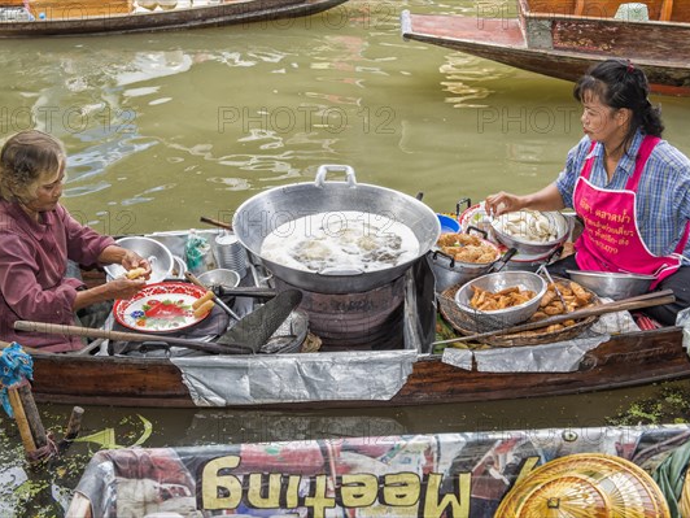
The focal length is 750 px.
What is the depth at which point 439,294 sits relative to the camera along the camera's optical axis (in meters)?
4.15

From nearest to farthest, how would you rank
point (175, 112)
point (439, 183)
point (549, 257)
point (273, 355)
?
point (273, 355) < point (549, 257) < point (439, 183) < point (175, 112)

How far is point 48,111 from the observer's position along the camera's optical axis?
8.68 metres

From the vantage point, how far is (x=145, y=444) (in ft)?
12.9

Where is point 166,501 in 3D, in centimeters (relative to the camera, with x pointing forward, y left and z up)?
(278, 66, -89)

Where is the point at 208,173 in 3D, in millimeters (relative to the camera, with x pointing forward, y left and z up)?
(7297, 1322, 827)

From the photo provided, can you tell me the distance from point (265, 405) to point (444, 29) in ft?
18.8

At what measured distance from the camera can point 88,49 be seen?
10672 mm

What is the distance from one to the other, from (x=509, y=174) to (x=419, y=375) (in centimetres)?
396

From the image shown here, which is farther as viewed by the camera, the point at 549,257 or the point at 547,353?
the point at 549,257

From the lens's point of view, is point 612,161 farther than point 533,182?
No

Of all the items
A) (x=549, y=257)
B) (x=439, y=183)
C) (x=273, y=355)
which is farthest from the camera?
(x=439, y=183)

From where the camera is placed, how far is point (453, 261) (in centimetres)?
421

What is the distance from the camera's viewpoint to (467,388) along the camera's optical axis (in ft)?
12.7

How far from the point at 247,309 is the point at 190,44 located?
7.51m

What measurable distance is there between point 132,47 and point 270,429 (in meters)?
8.16

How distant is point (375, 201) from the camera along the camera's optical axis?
166 inches

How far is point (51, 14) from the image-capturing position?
36.9ft

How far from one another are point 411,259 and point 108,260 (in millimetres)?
1696

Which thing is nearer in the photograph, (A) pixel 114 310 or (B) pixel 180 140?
(A) pixel 114 310

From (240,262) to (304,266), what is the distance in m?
0.97

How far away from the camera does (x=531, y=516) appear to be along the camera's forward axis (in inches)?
100

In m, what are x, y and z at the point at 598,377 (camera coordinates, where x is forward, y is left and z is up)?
(3.97, -1.33, -0.62)
